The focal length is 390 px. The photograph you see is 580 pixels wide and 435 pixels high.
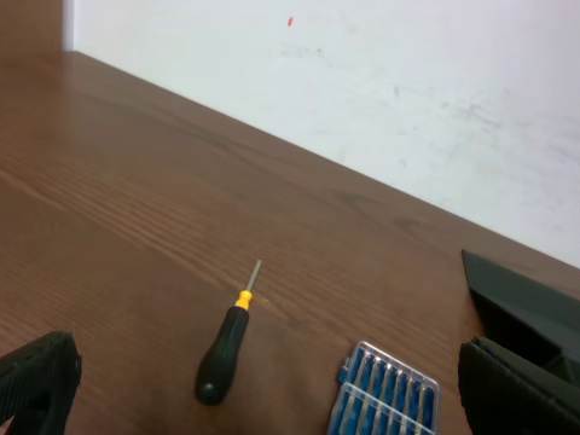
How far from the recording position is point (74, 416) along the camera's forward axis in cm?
21.8

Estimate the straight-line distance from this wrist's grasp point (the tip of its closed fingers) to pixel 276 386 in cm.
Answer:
20.1

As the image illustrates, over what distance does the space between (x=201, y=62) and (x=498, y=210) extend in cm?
49.6

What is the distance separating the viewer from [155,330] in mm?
281

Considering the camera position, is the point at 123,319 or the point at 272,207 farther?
the point at 272,207

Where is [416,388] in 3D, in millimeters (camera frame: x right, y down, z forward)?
(95, 130, 300)

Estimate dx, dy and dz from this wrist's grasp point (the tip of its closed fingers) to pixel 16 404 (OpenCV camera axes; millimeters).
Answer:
(-46, 1, -24)

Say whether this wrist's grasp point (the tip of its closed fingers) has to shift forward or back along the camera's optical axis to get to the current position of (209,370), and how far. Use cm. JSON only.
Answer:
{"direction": "forward", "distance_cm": 15.5}

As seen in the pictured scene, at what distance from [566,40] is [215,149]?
1.446 ft

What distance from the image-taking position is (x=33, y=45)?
0.597 m

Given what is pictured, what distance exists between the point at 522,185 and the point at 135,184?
0.505 m

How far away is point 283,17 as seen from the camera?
0.540 meters

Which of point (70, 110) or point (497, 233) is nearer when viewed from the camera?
point (70, 110)

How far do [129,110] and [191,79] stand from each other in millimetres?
121

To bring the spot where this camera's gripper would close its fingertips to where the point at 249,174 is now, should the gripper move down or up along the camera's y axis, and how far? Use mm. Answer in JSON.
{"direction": "up", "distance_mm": 90}

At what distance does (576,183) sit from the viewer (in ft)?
1.744

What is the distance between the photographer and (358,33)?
1.707 feet

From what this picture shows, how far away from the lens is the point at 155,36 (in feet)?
1.989

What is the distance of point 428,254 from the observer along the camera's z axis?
48.6 centimetres

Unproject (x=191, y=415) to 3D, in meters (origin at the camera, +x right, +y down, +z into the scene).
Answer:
(-0.062, 0.123, 0.241)

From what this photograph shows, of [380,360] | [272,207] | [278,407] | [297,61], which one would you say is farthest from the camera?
[297,61]

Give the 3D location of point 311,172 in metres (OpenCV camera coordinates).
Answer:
(0.030, -0.065, 0.570)

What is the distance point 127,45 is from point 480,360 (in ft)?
2.279

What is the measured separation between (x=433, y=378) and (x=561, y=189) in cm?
36.7

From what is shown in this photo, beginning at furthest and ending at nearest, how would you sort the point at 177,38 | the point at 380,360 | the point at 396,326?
the point at 177,38 > the point at 396,326 > the point at 380,360

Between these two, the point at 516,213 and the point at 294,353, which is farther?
the point at 516,213

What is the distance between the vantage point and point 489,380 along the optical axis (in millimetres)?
85
